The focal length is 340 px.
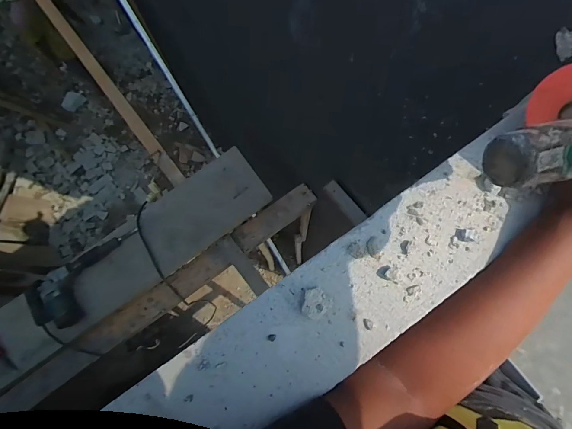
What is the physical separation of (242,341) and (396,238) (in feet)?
0.556

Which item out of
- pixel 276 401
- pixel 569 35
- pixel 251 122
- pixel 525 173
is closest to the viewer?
pixel 525 173

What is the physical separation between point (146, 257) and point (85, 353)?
0.433 metres

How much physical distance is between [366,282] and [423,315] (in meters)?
0.057

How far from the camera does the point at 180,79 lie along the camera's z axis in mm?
2521

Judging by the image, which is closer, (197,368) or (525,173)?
(525,173)

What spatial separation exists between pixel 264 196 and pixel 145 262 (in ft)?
1.865

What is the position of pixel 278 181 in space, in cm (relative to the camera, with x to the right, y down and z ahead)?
(-3.4, -14.6, 152.2)

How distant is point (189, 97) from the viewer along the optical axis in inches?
104.82

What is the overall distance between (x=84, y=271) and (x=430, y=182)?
1.389 meters

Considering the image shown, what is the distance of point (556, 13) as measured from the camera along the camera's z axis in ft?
1.178

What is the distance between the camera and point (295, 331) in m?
0.305

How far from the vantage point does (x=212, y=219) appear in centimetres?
147.7

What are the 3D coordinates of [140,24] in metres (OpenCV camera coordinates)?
(-0.961, -1.254, 2.282)

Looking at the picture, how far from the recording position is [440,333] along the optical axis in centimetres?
30.9

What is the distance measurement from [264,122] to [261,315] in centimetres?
114.7

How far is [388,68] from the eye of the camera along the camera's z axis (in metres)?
0.638

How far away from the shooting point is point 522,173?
0.680 feet

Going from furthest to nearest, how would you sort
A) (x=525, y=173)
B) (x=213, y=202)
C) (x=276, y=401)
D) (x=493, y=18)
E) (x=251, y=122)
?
(x=213, y=202), (x=251, y=122), (x=493, y=18), (x=276, y=401), (x=525, y=173)

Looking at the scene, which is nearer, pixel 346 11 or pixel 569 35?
pixel 569 35

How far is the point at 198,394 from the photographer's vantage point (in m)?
0.294

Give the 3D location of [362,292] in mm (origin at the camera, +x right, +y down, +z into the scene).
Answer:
(70, 72, 315)

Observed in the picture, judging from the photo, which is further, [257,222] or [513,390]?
[257,222]
